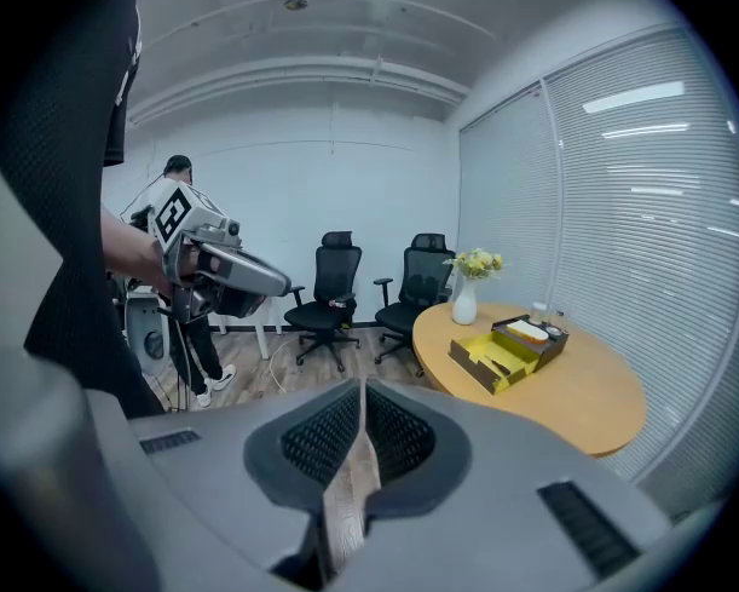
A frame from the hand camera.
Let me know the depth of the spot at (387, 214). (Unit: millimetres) Roughly 1846 mm
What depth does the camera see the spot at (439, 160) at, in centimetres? Roughly 174.1 cm
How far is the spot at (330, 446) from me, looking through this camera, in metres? Roughly 0.072 m
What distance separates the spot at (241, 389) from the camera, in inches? Roughly 45.8 in
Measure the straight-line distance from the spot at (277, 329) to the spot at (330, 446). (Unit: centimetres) Roughly 220.1 cm
